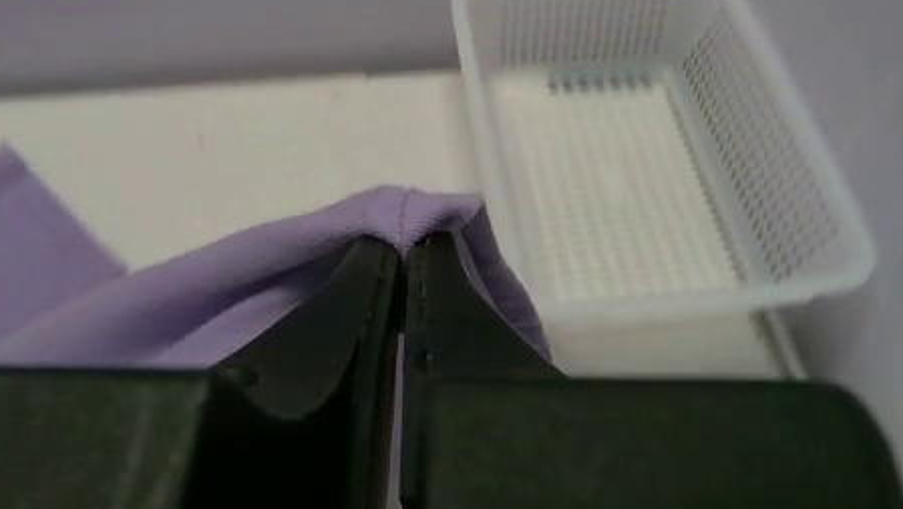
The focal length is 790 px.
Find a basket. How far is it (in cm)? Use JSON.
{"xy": [664, 180], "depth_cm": 70.6}
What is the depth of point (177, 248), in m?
0.656
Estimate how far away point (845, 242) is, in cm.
55.7
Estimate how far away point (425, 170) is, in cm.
71.4
